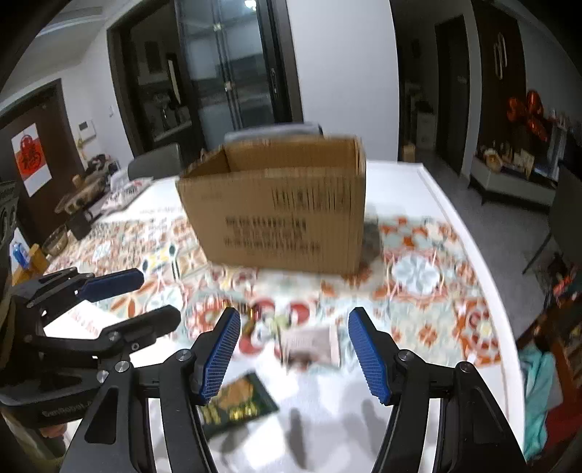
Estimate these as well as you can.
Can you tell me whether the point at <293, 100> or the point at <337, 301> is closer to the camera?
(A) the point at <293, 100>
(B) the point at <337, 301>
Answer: B
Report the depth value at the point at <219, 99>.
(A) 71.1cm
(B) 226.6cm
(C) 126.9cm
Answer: C
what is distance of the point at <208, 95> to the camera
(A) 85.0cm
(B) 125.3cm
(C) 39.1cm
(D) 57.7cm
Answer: B
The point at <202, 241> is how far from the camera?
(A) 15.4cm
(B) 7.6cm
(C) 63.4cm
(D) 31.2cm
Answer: D
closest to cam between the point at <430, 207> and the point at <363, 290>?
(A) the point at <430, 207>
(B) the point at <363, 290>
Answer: B
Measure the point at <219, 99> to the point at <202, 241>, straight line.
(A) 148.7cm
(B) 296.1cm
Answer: A
